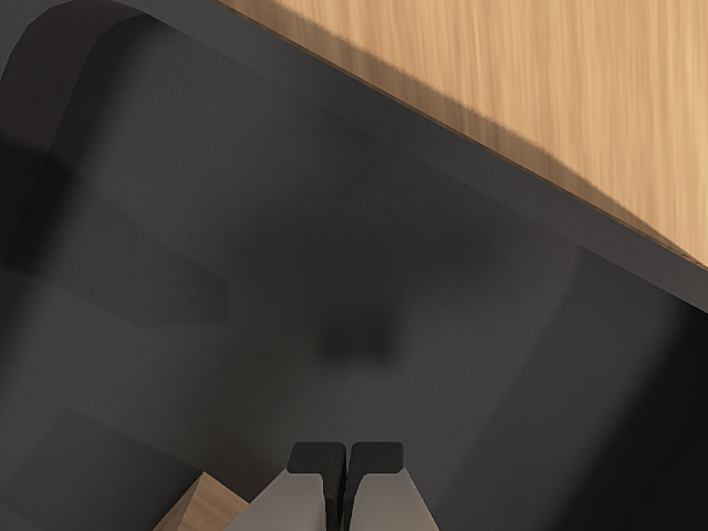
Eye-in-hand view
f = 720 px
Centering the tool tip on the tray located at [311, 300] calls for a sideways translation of one centimetre to the left.
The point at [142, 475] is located five centimetres from the end effector's fingertips.
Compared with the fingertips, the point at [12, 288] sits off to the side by seven centimetres to the left.
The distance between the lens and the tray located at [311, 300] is fourteen centimetres.
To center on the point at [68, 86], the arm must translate left.
